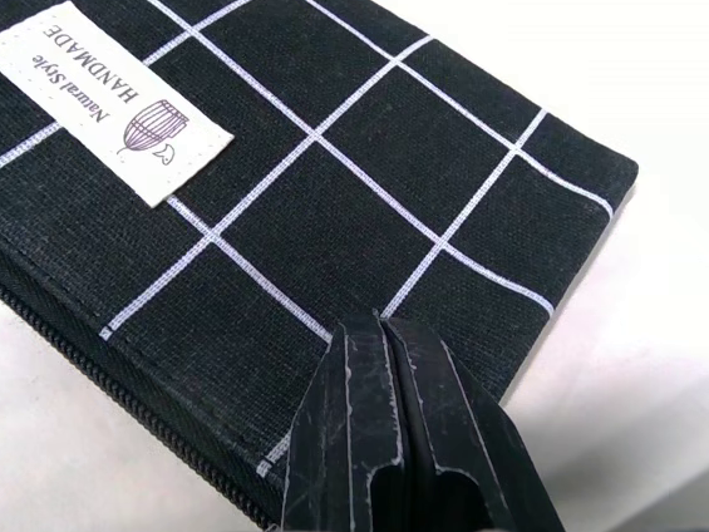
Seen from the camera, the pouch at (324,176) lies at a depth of 119 millimetres.
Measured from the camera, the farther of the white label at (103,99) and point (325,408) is the white label at (103,99).
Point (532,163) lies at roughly 134 millimetres from the camera.
